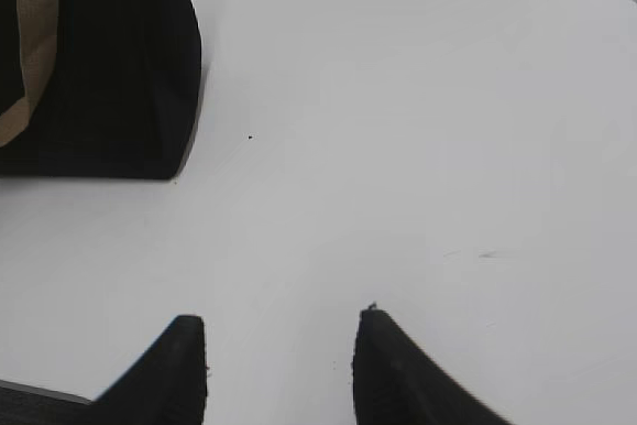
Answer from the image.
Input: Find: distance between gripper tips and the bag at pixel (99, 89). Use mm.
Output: Around 327 mm, I'd say.
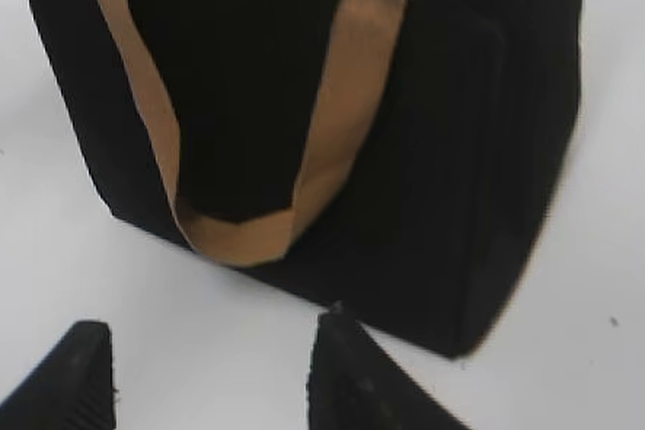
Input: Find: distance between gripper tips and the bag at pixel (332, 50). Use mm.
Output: Around 196 mm, I'd say.
